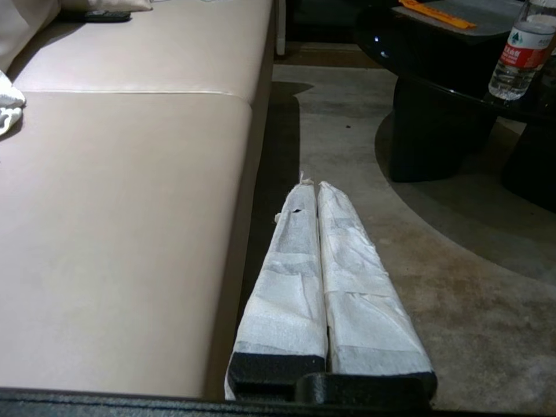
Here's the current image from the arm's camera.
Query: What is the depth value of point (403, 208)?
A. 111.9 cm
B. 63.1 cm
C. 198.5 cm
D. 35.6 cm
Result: A.
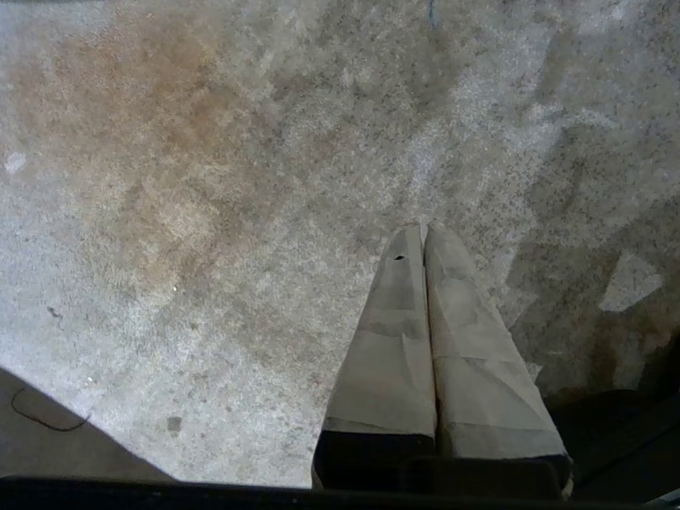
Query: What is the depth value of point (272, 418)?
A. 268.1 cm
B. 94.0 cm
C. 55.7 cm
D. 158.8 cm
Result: C.
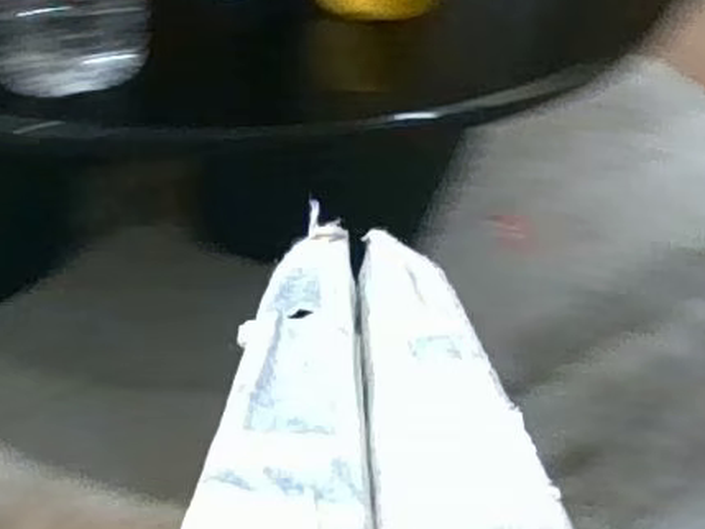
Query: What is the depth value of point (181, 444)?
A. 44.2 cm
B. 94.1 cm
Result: B.
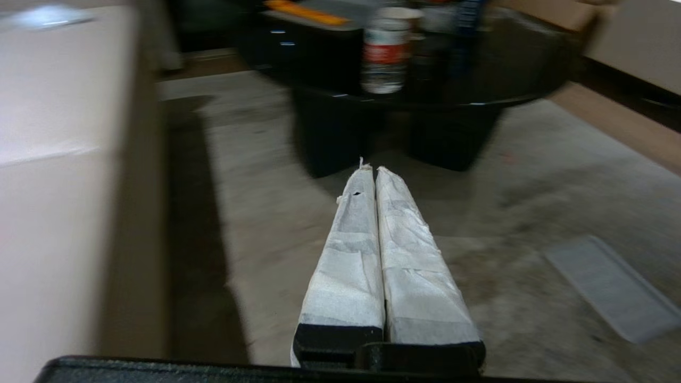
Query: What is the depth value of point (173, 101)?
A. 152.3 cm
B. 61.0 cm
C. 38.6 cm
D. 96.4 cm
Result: A.
